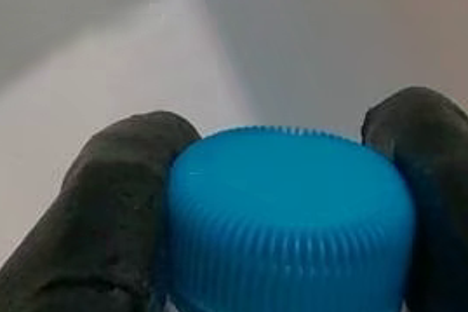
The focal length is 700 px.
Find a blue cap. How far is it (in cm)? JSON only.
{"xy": [293, 220], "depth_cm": 7.1}
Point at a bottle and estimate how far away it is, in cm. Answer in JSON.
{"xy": [296, 255], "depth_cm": 6.9}
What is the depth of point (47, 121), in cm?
23.4
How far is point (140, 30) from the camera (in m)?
0.217
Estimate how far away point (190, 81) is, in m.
0.209
